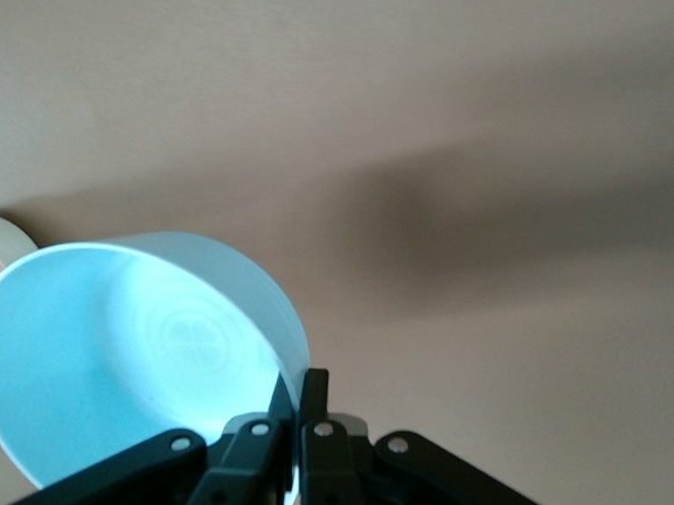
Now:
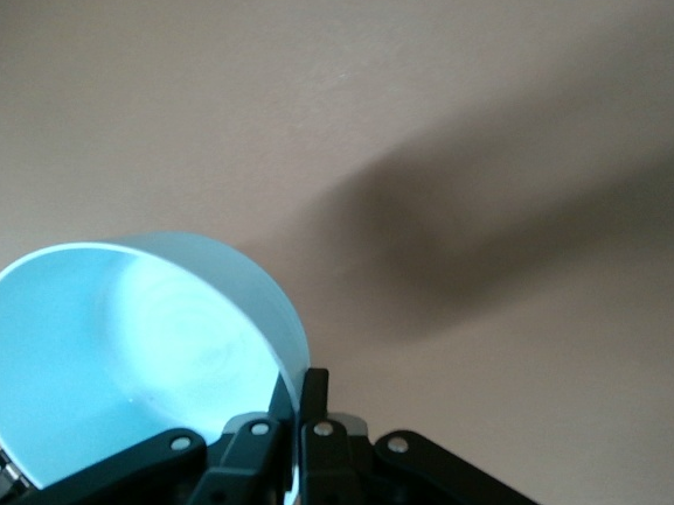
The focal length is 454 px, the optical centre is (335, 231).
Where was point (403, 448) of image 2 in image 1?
on the gripper
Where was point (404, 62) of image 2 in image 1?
[189, 88]
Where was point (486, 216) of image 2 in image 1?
[238, 223]
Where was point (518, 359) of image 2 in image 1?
hidden
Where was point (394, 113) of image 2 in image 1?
[177, 126]
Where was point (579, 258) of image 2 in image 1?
[298, 270]
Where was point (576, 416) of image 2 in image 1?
hidden
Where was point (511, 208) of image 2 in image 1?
[255, 222]
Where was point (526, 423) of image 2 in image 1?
hidden
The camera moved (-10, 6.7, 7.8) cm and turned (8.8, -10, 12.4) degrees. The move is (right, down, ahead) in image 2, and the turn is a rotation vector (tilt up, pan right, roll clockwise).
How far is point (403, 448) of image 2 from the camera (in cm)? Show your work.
Same point in image 1: it moves with the camera, so can't triangulate
Depth by eye: about 10.7 cm
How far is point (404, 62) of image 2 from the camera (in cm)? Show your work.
Same point in image 1: (189, 88)
Lens distortion: small
With the camera's turn undone = (189, 88) rotated by (-8.8, 10, -12.4) degrees = (257, 189)
Parallax in x = 257 - 404 = -147 px
Pixels from centre = 257 - 335 = -78 px
Depth = (focal length * move right - pixels from centre * move ahead) / parallax = (454 * (-10) - (-78) * 7.8) / (-147) = (-4540 - (-608.4)) / (-147) = -3931.6 / (-147) = 26.7 cm
